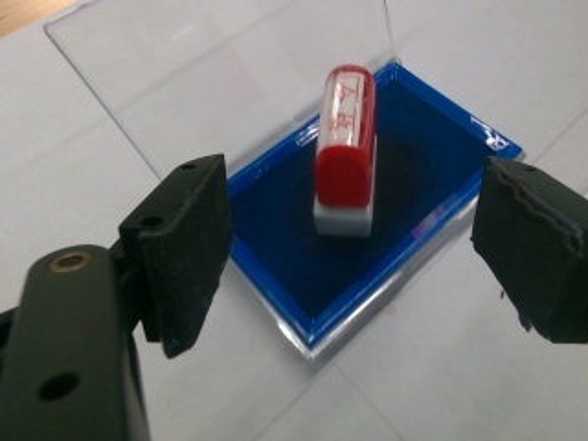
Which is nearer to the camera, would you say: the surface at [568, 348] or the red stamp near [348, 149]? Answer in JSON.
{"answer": "red stamp near [348, 149]"}

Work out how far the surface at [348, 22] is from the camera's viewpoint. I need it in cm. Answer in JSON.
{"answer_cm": 25.4}

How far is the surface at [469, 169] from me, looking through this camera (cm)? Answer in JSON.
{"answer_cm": 17.7}

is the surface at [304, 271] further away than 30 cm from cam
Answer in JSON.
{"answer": false}

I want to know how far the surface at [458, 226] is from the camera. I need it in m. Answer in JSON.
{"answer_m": 0.180}

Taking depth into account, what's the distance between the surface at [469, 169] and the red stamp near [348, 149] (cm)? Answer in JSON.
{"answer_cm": 7.9}

